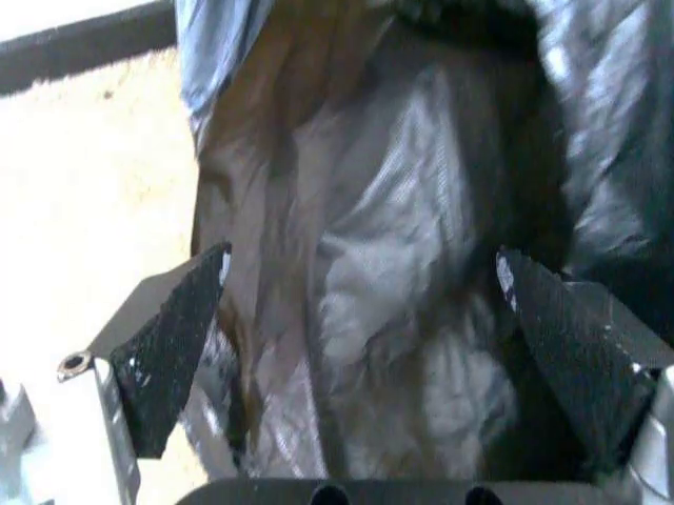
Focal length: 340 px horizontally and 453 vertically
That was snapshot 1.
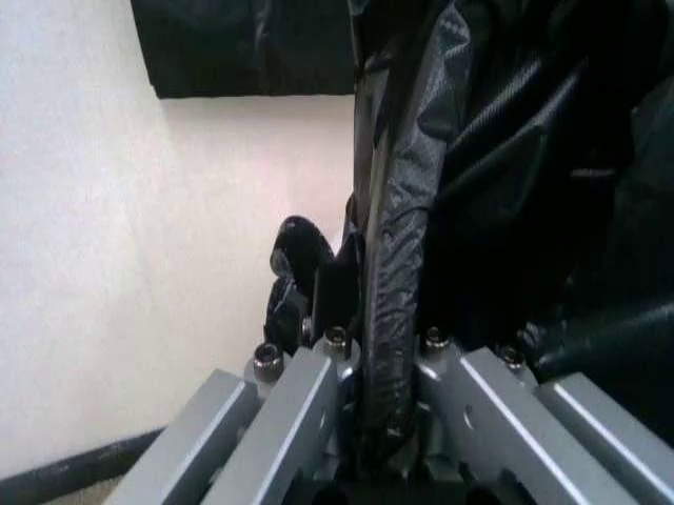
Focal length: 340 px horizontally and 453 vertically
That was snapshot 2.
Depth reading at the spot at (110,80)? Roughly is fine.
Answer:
265 millimetres
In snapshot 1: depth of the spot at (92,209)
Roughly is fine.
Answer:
388 millimetres
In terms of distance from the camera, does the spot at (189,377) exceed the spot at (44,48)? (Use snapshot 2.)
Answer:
yes
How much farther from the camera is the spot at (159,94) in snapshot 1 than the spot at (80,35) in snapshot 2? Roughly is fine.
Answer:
176 millimetres
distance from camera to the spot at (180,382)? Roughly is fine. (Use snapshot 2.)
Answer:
453 millimetres
